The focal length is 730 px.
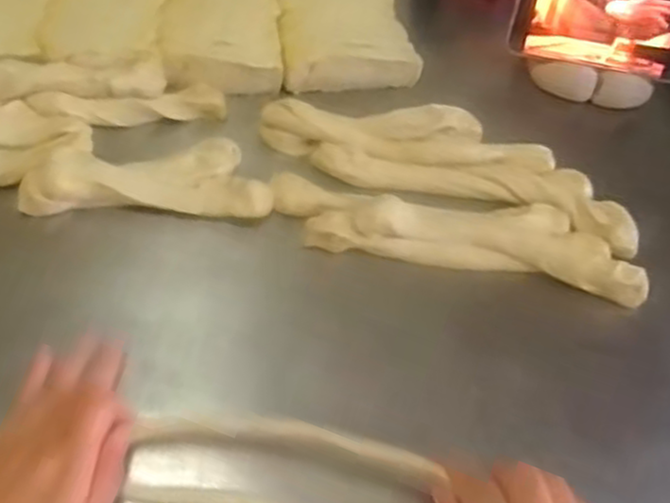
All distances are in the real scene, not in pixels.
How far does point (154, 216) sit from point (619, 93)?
1.458 ft

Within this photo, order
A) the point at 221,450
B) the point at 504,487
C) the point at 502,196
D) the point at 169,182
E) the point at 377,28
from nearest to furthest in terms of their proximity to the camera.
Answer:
1. the point at 504,487
2. the point at 221,450
3. the point at 169,182
4. the point at 502,196
5. the point at 377,28

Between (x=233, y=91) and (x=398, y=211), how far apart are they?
0.629ft

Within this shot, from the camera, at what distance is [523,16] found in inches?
27.01

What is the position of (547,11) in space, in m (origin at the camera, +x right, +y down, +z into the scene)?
(0.191, -0.220, 0.682)

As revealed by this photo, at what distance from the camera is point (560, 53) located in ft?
2.270

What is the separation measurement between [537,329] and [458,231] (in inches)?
3.44

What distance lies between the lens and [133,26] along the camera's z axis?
0.616 m

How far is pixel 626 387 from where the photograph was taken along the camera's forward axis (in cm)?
53.5

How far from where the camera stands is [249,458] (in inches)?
17.52

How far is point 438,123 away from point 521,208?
0.096 meters

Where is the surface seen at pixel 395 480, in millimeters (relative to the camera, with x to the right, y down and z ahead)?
(32, 128, 430)

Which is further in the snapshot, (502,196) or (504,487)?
(502,196)

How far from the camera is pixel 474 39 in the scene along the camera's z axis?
0.800m

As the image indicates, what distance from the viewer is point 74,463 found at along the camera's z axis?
386 millimetres

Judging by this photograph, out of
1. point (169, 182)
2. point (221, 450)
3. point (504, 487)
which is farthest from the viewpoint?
point (169, 182)

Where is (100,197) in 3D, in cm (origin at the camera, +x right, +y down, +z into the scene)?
(-17.6, -4.1, 52.8)

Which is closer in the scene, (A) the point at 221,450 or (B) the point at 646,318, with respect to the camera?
(A) the point at 221,450

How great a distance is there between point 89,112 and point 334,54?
0.219m

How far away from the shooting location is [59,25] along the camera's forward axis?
1.976ft

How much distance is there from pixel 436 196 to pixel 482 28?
296 mm

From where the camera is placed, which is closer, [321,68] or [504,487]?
[504,487]

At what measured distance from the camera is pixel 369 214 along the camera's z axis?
54.4 centimetres
